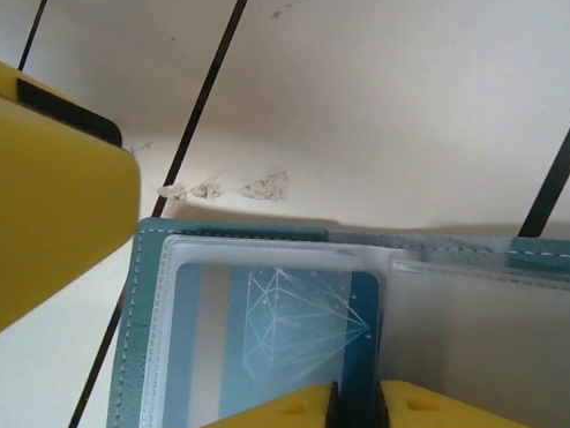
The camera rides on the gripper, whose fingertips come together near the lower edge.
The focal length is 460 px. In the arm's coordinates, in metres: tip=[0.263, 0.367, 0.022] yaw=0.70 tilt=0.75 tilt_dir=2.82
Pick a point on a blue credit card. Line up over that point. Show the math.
Blue credit card: at (278, 327)
Where the gripper would land: (357, 407)
Gap right in the image ≈ -0.018 m
Gap up in the image ≈ 0.015 m
Image right, in the arm's axes = (cos(yaw), sin(yaw)) = (cos(0.70), sin(0.70)) = (0.765, 0.644)
Image up, in the arm's axes = (-sin(yaw), cos(yaw)) = (-0.644, 0.765)
Move = gap right × image right + gap up × image up = -0.018 × (0.765, 0.644) + 0.015 × (-0.644, 0.765) = (-0.023, 0.000) m
New position = tip + move = (0.263, 0.367) + (-0.023, 0.000) = (0.240, 0.367) m
Length of the move = √((-0.023)² + 0.000²) = 0.023 m
Lined up before moving (within 0.02 m)? 0.023 ≥ 0.02, so no
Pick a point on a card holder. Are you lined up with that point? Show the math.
Card holder: at (140, 338)
Where the gripper would land: (357, 407)
Gap right in the image ≈ -0.063 m
Gap up in the image ≈ 0.012 m
Image right, in the arm's axes = (cos(yaw), sin(yaw)) = (cos(0.70), sin(0.70)) = (0.765, 0.644)
Image up, in the arm's axes = (-sin(yaw), cos(yaw)) = (-0.644, 0.765)
Move = gap right × image right + gap up × image up = -0.063 × (0.765, 0.644) + 0.012 × (-0.644, 0.765) = (-0.056, -0.031) m
New position = tip + move = (0.263, 0.367) + (-0.056, -0.031) = (0.207, 0.336) m
Length of the move = √((-0.056)² + (-0.031)²) = 0.064 m
Lined up (within 0.02 m)? 0.064 ≥ 0.02, so no
